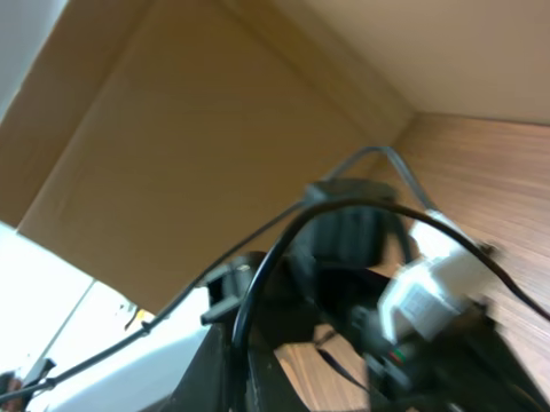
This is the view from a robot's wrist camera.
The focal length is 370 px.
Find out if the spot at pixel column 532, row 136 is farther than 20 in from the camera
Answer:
yep
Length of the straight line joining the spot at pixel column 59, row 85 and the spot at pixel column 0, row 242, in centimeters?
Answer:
163.2
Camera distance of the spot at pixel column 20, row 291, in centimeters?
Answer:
201.5
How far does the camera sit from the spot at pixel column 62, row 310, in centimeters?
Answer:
212.5
